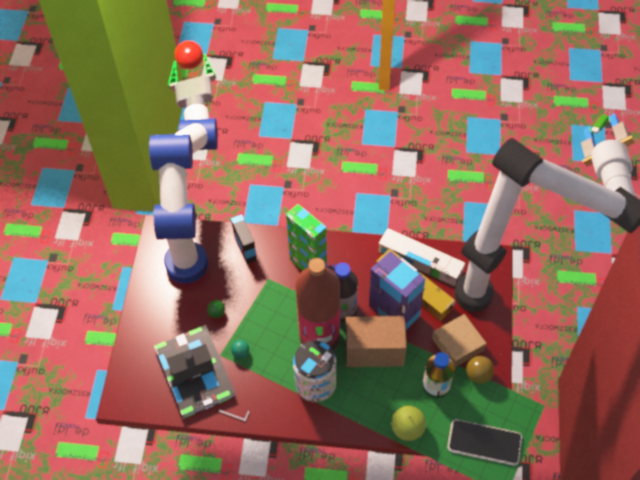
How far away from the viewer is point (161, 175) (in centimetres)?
203.6

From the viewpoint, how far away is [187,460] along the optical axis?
273.4 centimetres

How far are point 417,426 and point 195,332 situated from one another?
0.520 metres

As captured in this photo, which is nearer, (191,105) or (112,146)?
(191,105)

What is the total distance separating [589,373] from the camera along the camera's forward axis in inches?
95.41

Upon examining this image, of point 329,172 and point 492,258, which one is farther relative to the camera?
point 329,172

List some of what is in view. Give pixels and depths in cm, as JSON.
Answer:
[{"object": "bottle", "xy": [318, 304], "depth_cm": 189.8}, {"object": "jar", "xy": [315, 371], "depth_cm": 193.7}]

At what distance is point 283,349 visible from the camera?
2.106 metres

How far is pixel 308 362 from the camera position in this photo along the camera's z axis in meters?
1.948

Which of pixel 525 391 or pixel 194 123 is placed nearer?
pixel 194 123

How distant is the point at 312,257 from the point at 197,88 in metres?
0.533

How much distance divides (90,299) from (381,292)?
4.171 ft

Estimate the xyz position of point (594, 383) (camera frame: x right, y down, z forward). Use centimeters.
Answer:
(66.3, 34.7, 235.8)

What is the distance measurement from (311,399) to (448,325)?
0.334 m

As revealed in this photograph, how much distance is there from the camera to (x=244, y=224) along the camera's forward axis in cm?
217.9

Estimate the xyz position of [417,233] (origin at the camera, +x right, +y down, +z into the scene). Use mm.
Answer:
(311, -21, 3115)

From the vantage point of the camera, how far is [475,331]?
207.9cm

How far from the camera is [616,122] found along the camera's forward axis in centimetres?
201.5
